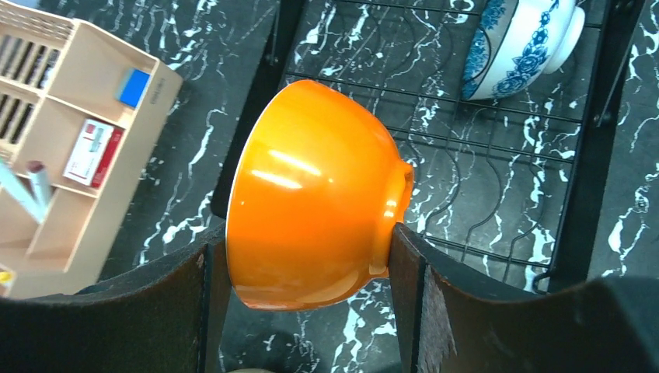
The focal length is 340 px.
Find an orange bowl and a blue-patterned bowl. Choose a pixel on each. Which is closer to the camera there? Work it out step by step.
Orange bowl: pixel (310, 194), depth ≈ 12.2 cm
Blue-patterned bowl: pixel (517, 38), depth ≈ 21.8 cm
Compare the depths: 12.2 < 21.8
Closer: orange bowl
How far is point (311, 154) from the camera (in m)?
0.12
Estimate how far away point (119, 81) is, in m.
0.39
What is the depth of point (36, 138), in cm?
33.2
